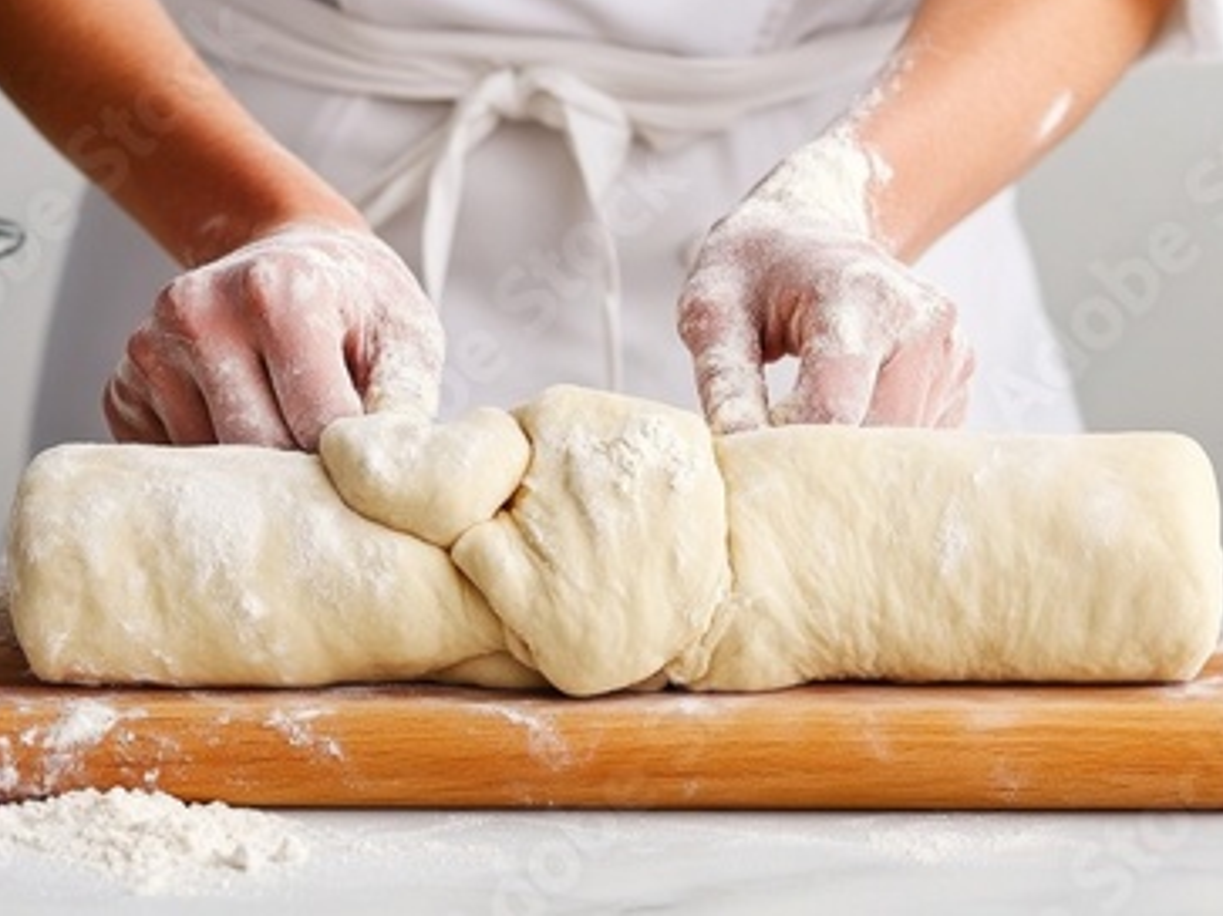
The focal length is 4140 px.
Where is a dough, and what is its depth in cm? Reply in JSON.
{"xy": [618, 550], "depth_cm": 124.2}
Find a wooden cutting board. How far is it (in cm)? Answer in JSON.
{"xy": [594, 742], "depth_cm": 121.5}
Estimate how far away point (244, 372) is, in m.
1.33
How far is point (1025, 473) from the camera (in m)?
1.26
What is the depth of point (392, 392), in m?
1.32
